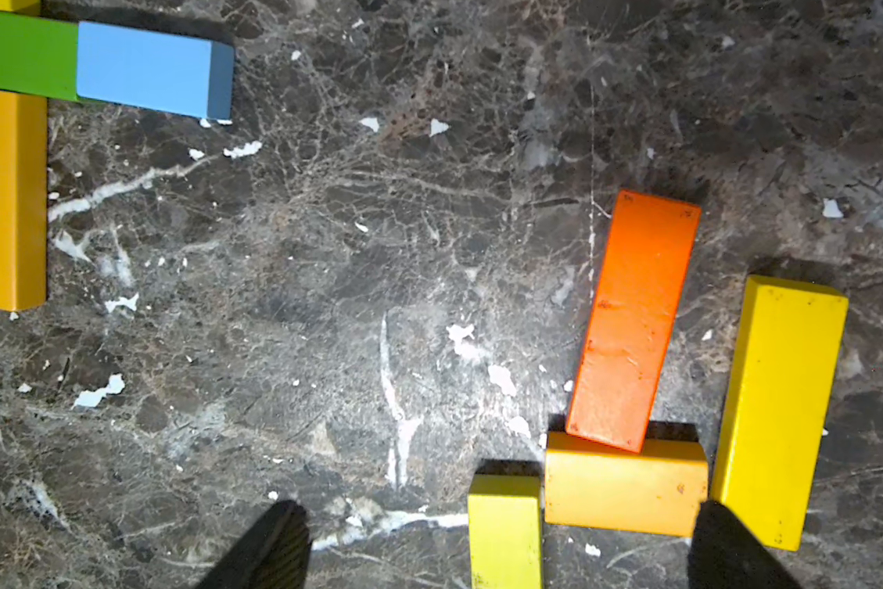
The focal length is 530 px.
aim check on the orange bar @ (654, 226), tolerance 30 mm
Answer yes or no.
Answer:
no
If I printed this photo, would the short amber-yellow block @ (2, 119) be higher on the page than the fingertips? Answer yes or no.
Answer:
yes
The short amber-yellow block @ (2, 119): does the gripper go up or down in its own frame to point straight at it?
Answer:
up
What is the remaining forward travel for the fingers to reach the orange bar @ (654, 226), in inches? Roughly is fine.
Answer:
4 in
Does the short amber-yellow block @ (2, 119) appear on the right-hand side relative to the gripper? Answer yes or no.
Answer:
no
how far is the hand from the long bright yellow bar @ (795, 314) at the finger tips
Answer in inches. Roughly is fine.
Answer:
5 in
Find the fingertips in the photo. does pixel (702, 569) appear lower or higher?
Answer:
lower
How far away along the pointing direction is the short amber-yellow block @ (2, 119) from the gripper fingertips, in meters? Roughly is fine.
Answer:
0.16 m
